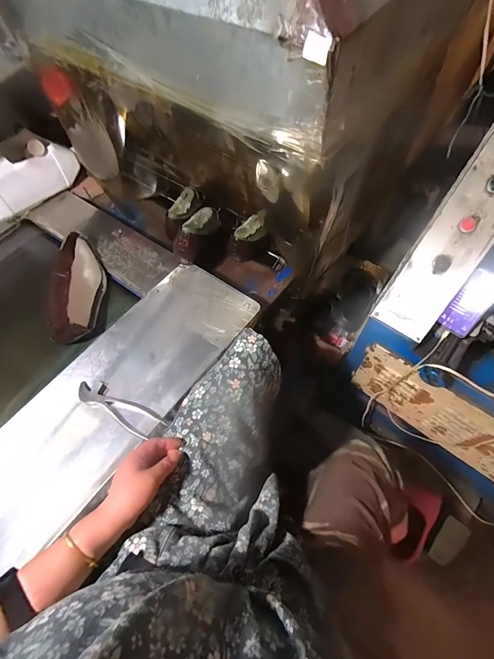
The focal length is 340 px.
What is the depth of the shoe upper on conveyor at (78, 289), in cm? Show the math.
Edge pixels: (77, 232), (71, 344)
Real span ≈ 24.3 cm
Span in the image = √((77 - 71)² + (344 - 232)²) = 112 px
Depth = focal length × real span / span in the image = 340 × 24.3 / 112 = 73.8 cm
